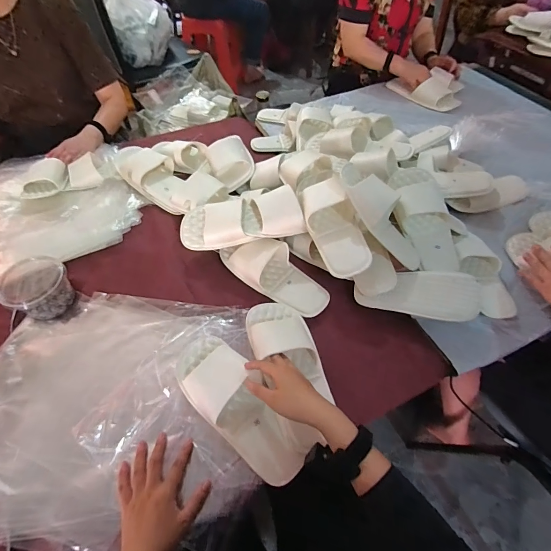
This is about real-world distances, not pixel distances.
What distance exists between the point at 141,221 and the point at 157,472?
53.3cm

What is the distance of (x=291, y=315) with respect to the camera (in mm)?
629

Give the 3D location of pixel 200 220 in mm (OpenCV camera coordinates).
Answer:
(-162, -118, 701)

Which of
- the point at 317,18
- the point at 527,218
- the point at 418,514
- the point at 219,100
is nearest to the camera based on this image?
the point at 418,514

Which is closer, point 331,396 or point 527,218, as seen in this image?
point 331,396

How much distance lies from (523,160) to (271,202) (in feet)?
2.357

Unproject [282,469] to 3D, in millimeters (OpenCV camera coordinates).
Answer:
(10, 287, 482)

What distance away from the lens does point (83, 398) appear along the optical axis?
551 millimetres

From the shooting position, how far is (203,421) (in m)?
0.535

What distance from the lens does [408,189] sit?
2.170 ft

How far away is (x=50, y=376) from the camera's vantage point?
566mm

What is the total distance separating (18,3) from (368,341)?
120.7cm

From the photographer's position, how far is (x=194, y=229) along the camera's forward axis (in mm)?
692

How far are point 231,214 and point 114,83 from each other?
2.291 ft

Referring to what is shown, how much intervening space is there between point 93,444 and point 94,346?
0.614 ft

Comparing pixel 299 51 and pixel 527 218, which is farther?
pixel 299 51

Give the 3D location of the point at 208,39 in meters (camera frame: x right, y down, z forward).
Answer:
(-0.437, -1.537, 2.121)

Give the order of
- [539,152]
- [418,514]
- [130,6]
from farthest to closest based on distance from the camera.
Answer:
[130,6] → [539,152] → [418,514]

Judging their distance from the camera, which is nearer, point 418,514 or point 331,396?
point 418,514

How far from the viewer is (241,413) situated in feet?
1.745

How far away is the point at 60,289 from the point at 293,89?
2047 millimetres

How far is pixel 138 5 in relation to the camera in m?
1.538

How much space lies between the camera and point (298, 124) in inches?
35.98
